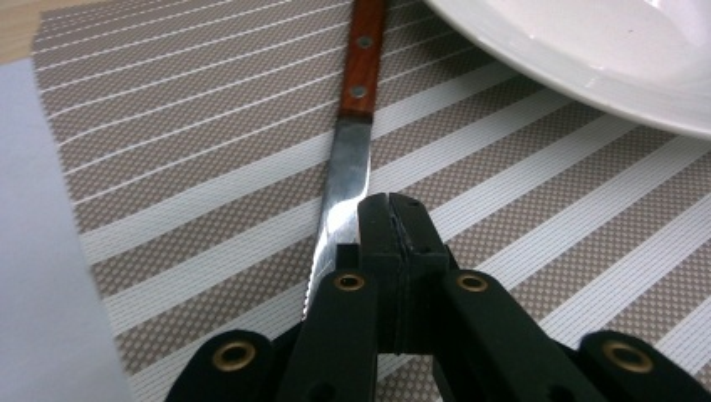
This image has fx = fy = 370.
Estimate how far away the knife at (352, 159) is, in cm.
12.3
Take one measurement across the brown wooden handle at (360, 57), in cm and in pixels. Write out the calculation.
Physical size ≈ 1.3 cm
Edges: (347, 56), (380, 60)
Size in the image = sqrt((380 - 347)^2 + (60 - 56)^2) = 33 px
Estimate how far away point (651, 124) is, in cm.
9.9
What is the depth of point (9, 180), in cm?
11.6
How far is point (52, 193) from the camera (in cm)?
11.4
